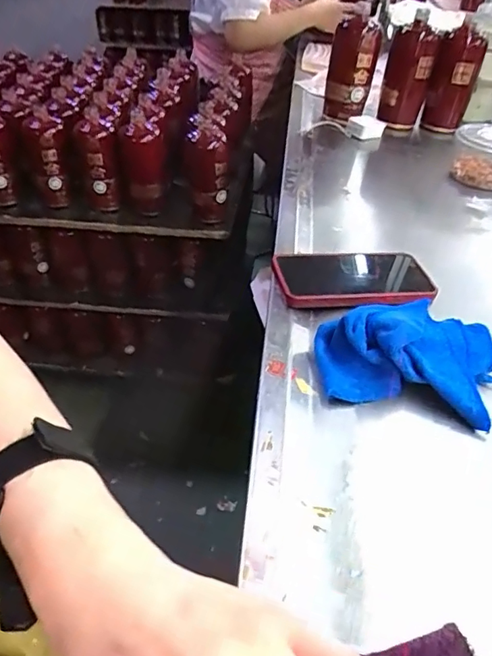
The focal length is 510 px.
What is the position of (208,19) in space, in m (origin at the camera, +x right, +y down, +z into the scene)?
(-0.102, -0.834, 1.410)

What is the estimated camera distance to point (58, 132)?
100.1 centimetres

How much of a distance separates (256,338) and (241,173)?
379 mm

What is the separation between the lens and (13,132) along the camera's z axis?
1067 millimetres

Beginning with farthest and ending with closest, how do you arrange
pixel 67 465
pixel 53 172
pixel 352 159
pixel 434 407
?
pixel 53 172, pixel 352 159, pixel 434 407, pixel 67 465

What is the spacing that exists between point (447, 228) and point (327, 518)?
2.473ft

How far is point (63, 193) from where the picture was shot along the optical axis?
1.05 metres

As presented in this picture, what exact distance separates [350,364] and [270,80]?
127.0cm

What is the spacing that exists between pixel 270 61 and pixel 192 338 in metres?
0.84

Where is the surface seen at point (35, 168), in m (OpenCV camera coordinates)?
(-0.435, -0.329, 1.071)

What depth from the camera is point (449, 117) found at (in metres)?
0.99

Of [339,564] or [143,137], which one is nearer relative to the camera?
[339,564]

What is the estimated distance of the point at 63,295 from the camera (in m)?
1.19

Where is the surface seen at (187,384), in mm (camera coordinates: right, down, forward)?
(-147, 143, 1300)

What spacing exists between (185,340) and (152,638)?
106.1 centimetres

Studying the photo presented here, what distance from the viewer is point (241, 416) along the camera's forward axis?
1.32m

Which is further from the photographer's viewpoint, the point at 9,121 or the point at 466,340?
the point at 9,121

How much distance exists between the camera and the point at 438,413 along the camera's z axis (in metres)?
0.43

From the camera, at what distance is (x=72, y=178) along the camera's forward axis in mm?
1038

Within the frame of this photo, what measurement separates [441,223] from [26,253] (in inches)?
34.47

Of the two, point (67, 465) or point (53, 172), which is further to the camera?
point (53, 172)

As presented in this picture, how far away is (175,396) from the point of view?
1321 millimetres

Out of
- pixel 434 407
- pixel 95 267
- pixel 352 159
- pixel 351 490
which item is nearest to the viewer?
pixel 351 490
